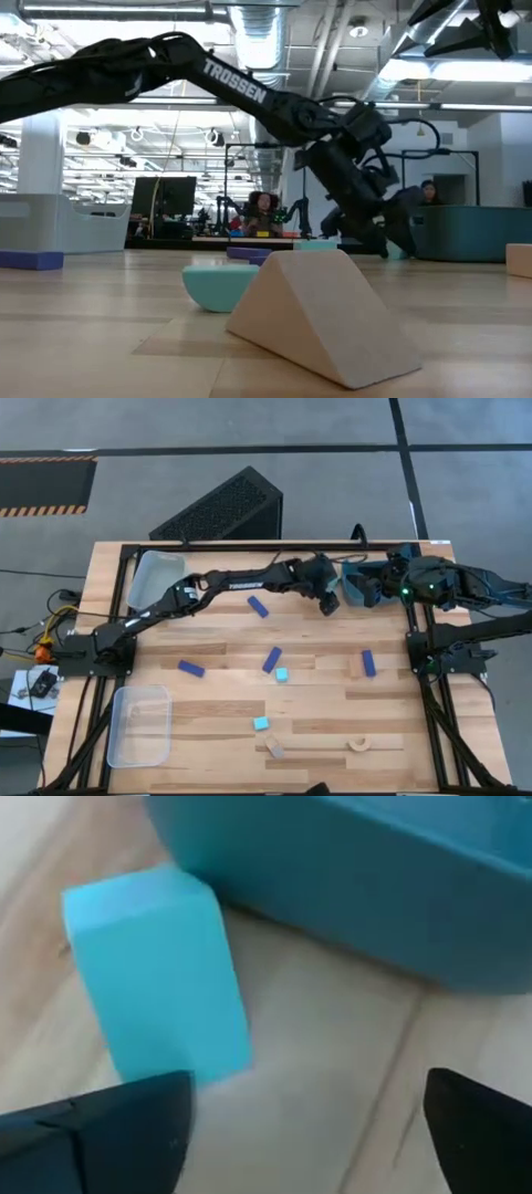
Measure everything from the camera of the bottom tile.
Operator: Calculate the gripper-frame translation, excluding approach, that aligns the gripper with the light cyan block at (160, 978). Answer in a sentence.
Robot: Move 3.1 centimeters to the left and 2.6 centimeters up to align with the light cyan block at (160, 978).
